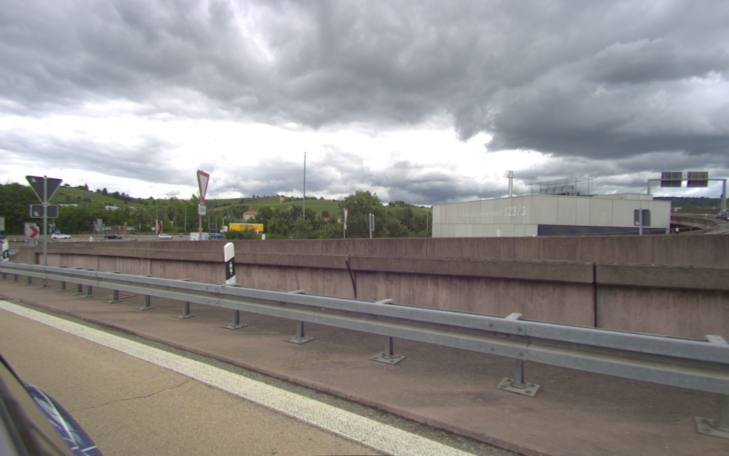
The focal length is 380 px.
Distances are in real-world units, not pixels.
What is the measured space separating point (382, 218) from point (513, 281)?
74277mm

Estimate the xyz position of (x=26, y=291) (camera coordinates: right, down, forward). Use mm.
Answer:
(-8550, 1623, 9737)

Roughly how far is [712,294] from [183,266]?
8.34 metres

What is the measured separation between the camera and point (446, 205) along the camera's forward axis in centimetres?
7742

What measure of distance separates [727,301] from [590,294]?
98 centimetres

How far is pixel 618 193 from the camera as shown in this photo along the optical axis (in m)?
63.9

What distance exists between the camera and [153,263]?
347 inches

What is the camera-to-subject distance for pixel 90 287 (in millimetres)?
8667

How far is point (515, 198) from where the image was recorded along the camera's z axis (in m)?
55.1

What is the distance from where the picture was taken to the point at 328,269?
575 cm

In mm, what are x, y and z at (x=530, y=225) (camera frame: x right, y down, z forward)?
(23419, -134, 51507)

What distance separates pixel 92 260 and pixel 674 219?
7609 cm

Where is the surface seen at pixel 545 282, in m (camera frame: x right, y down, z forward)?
(1.97, 0.58, 4.00)

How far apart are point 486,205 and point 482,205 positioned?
1.52 meters

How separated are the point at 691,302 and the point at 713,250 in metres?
9.39

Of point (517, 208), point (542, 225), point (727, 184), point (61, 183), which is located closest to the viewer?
point (61, 183)

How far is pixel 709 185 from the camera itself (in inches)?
2700

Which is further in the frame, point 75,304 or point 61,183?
point 61,183

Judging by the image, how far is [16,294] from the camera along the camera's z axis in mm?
9350

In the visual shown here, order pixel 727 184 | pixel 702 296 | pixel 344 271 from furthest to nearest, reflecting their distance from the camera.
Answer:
pixel 727 184 → pixel 344 271 → pixel 702 296

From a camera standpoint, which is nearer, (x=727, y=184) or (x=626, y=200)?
(x=626, y=200)

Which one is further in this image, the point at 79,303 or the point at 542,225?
the point at 542,225

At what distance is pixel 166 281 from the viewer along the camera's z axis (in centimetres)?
850
